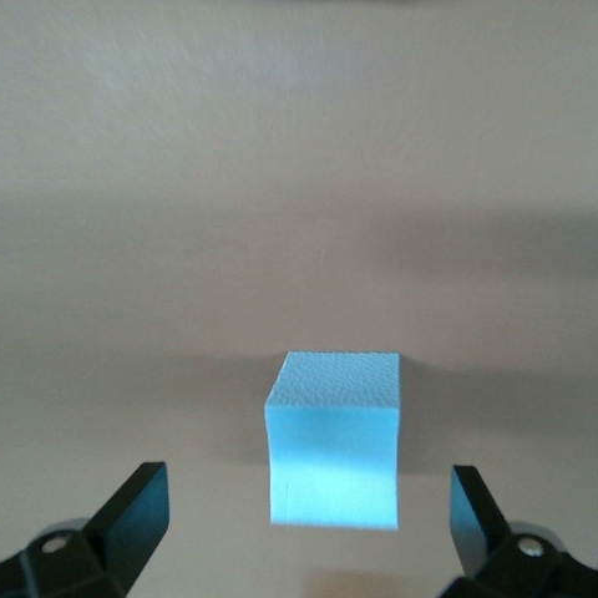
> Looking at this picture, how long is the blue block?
The real-world length of the blue block comes to approximately 8.2 centimetres.
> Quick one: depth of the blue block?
Along the camera's viewing axis, the blue block is 20.3 centimetres out.
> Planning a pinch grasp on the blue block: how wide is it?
A gripper closing on the blue block needs an opening of about 5.5 centimetres.
